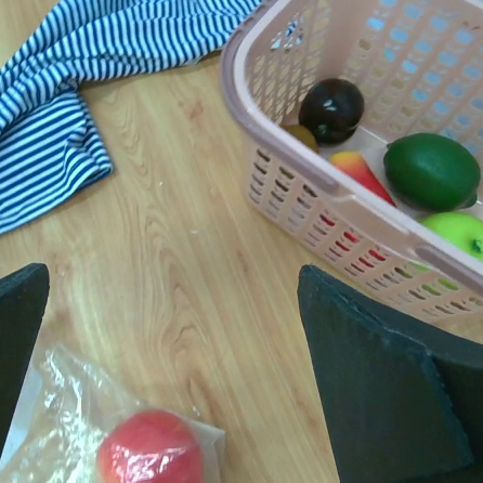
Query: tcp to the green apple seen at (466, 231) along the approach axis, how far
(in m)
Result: 0.135 metres.
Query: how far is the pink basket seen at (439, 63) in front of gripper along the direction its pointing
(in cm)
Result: 25.3 centimetres more.
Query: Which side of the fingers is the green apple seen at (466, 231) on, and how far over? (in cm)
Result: Looks like 23.5 centimetres to the right.
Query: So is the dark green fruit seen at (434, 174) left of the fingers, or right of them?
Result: Right, that's it.
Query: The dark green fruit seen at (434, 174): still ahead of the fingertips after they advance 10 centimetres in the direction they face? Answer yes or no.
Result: yes
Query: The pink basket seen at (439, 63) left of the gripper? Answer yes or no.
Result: no
